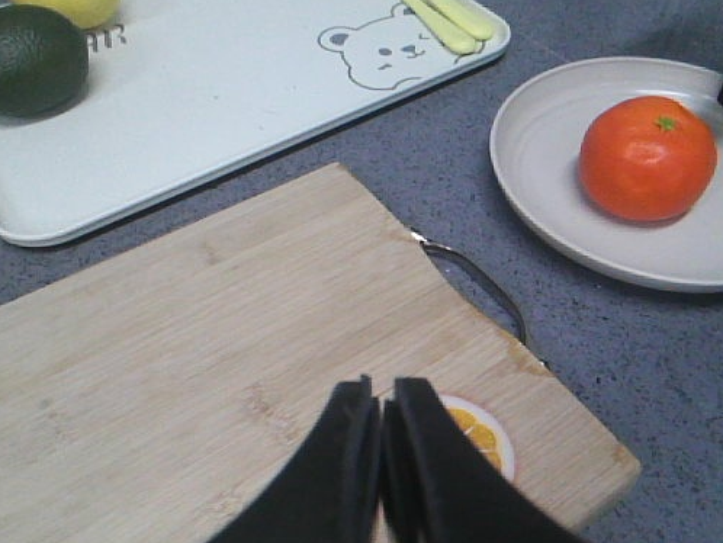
Let me know whether point 716,511 is farther from the camera than 5.7 inches.
A. Yes
B. No
A.
Looking at this photo, what's the depth of point 13,514?
A. 2.3 inches
B. 11.4 inches
C. 3.9 inches
D. 6.7 inches
B.
depth of point 151,526
A. 2.4 inches
B. 11.3 inches
C. 24.4 inches
D. 5.2 inches
B.
Measure the straight-line distance from point 318,484 to point 13,514.
A. 4.7 inches
B. 2.2 inches
C. 10.0 inches
C.
Is it point 180,25 or point 6,198 that's closer to the camera?
A. point 6,198
B. point 180,25
A.
